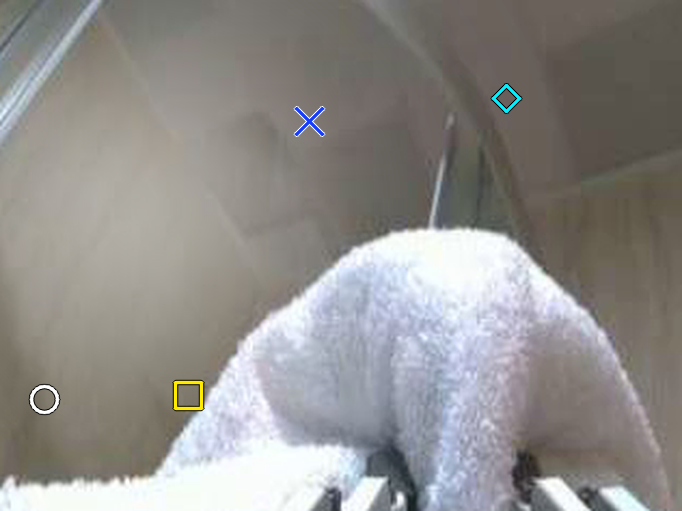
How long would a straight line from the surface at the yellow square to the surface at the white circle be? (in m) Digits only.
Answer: 0.36
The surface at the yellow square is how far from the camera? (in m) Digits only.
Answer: 1.66
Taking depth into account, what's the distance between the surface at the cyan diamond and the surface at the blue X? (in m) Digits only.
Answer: 0.45
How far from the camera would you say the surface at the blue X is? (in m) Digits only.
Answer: 1.63
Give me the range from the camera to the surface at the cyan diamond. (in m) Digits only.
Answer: 1.49
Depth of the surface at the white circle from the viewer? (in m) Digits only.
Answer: 1.36
